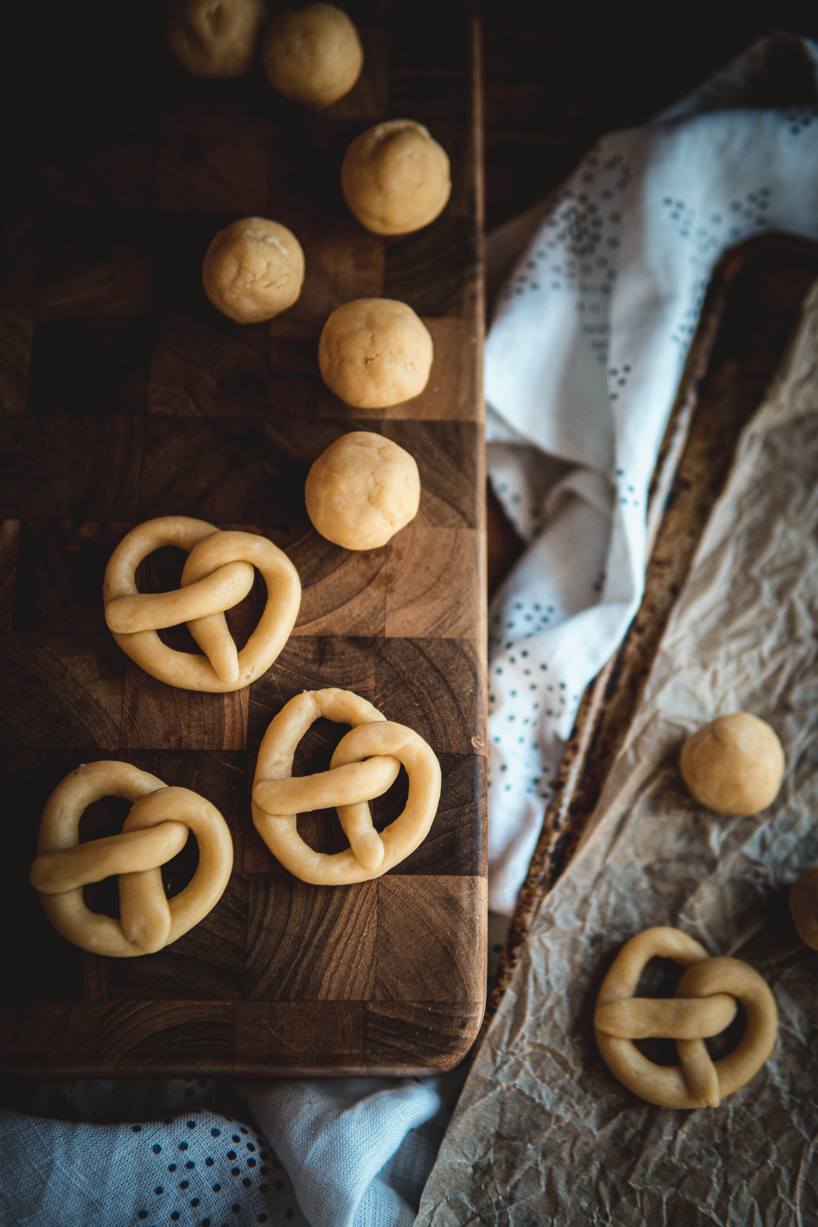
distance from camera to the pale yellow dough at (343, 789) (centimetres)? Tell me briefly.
Maybe 29.0 cm.
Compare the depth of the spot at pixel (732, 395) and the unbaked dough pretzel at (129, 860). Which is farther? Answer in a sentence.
I'd go with the spot at pixel (732, 395).
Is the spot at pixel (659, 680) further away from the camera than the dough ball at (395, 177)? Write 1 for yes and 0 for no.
1
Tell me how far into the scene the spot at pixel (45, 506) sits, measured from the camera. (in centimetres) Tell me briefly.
Estimated at 32.3 cm.
